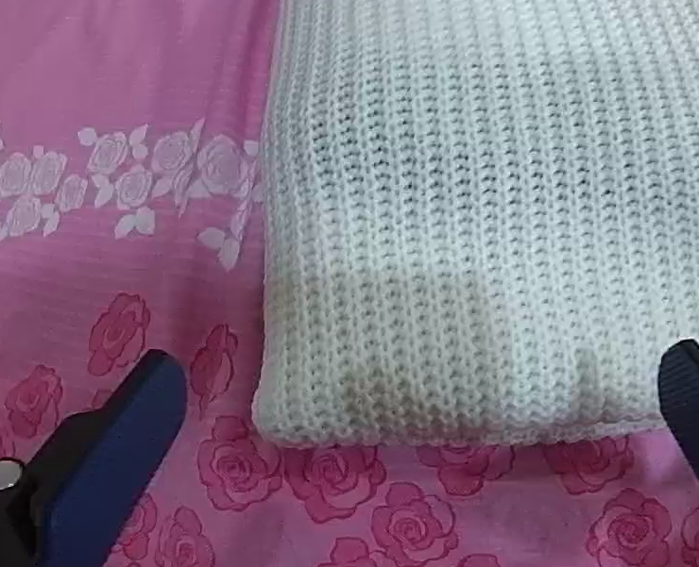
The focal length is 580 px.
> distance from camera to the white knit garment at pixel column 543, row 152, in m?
0.163 meters.
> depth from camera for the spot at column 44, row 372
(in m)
0.225 meters.
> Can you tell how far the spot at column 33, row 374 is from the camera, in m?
0.225 meters.
